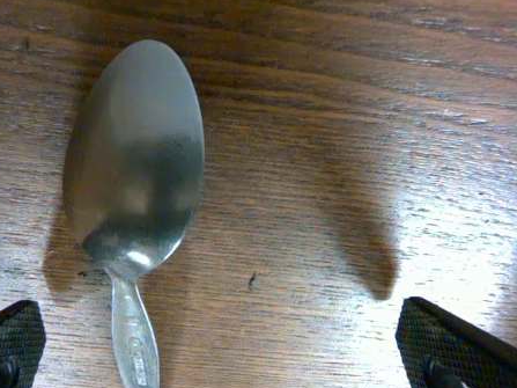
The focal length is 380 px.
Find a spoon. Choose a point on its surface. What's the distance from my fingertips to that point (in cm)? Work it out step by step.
Where the fingertips would meet: at (219, 319), depth ≈ 9.5 cm
Spoon: at (133, 174), depth ≈ 7.5 cm
Ahead = object depth − fingertip depth = 7.5 − 9.5 = -2.0 cm
Right of the fingertips ≈ -1.7 cm
Down from the fingertips ≈ -3.6 cm
Distance = √(ahead² + right² + down²) = √((-2.0)² + (-1.7)² + (-3.6)²) = 4.5 cm
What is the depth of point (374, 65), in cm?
7.2
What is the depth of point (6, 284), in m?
0.099
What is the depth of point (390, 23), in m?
0.069
